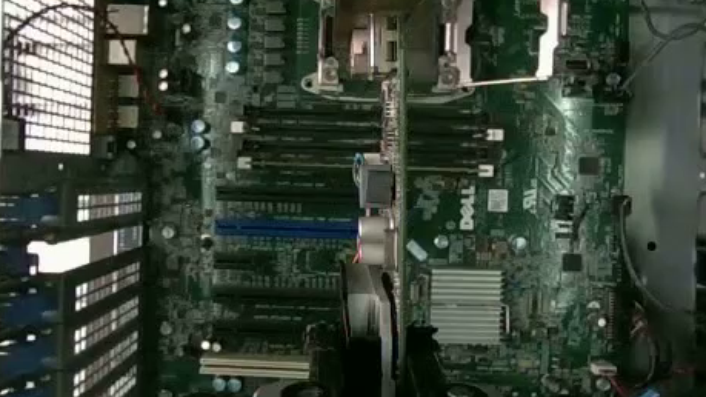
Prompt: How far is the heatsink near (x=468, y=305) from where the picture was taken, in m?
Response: 0.354 metres.

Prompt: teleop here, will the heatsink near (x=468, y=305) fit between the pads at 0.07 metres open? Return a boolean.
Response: True

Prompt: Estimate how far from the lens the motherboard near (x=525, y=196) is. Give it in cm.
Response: 35.6 centimetres.

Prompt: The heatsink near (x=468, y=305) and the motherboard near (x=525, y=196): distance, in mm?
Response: 72 millimetres.

